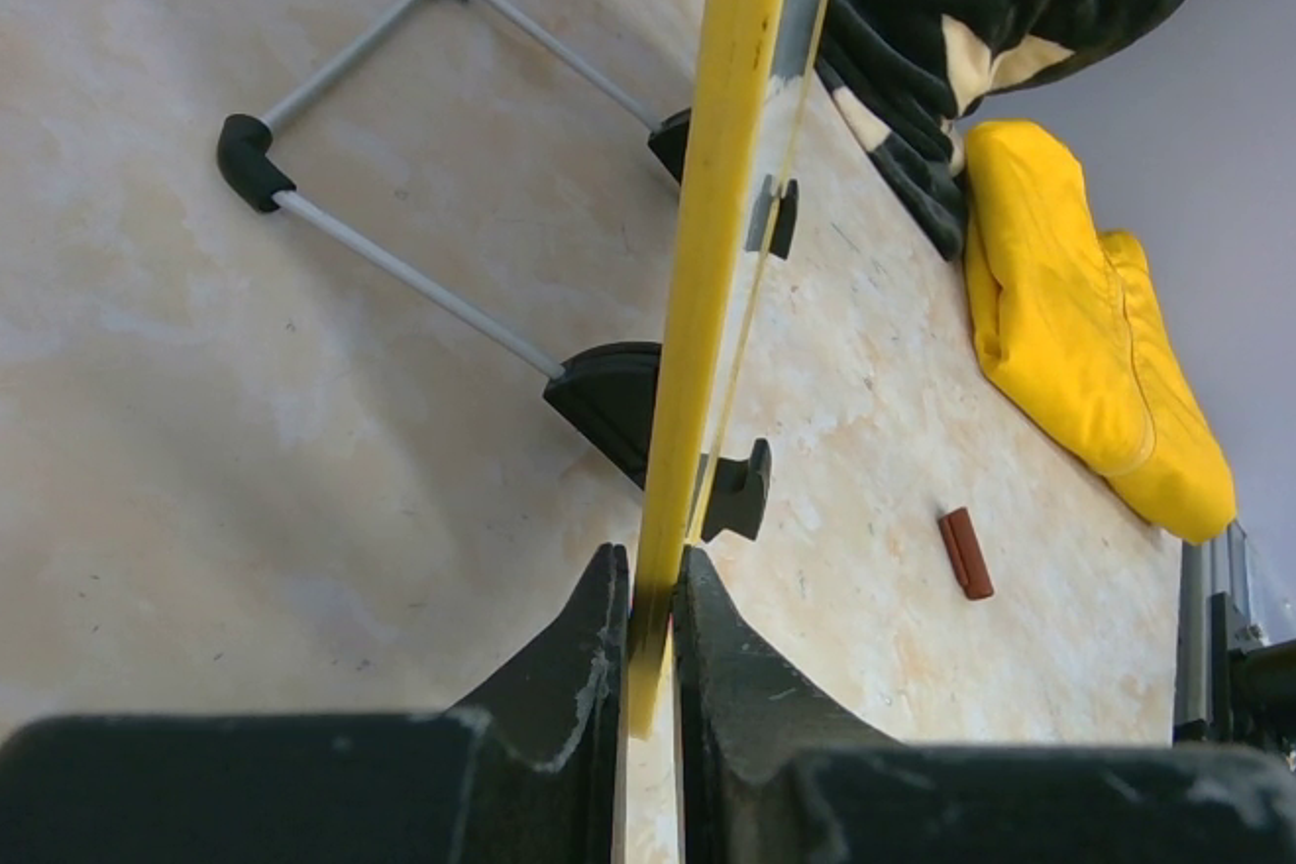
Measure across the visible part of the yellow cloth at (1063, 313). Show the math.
True span ≈ 30.0 cm
Opposite edges: (989, 123), (1144, 518)
Span in pixels = √((1144 - 989)² + (518 - 123)²) = 424 px
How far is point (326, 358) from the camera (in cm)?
20.3
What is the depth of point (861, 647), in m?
0.301
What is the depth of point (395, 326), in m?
0.220
